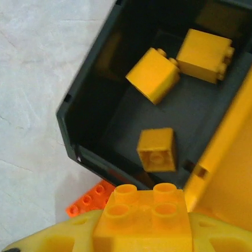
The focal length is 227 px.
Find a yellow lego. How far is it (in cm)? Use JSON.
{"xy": [144, 216], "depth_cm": 7.7}
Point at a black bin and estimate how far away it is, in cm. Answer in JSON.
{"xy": [75, 123], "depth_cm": 20.3}
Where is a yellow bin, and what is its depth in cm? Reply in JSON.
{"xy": [247, 173], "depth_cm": 21.1}
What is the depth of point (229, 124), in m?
0.148
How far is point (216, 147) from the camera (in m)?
0.149
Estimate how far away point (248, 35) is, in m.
0.177
